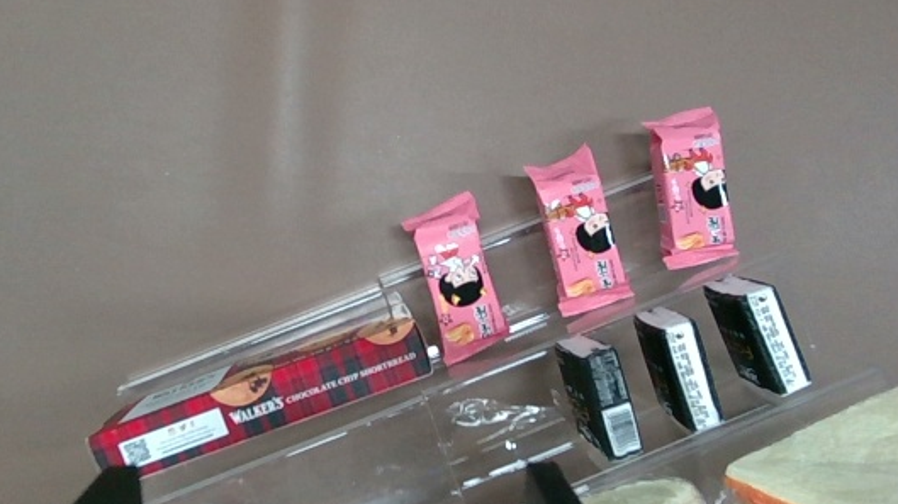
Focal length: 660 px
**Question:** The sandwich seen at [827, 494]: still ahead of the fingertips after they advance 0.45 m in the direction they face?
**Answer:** no

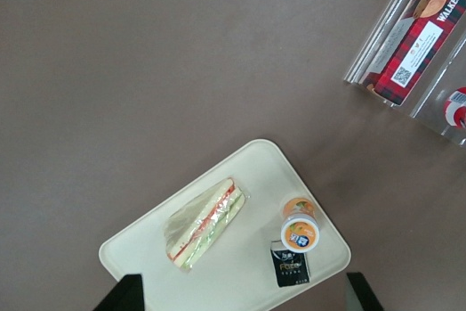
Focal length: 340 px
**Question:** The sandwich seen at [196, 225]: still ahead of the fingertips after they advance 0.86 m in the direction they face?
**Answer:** no

